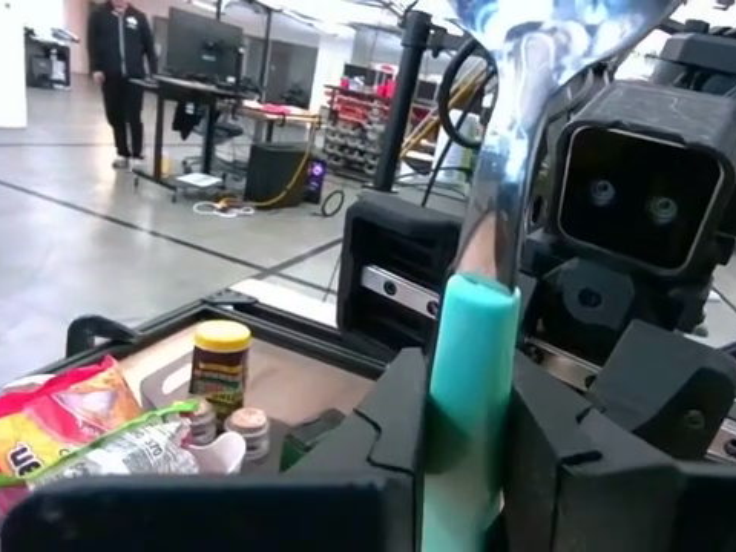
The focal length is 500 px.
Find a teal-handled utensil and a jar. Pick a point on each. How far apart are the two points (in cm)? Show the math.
Teal-handled utensil: at (546, 37), depth: about 8.6 cm
Jar: at (223, 336), depth: about 45.3 cm
Gap across the image: about 21.3 cm
Depth gap = 45.3 - 8.6 = 36.7 cm
Straight-line distance = sqrt(gap across the image^2 + depth gap^2) = sqrt(21.3^2 + 36.7^2) = 42.4 cm
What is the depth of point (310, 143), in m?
5.420
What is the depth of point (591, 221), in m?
0.160
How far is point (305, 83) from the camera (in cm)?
546.9
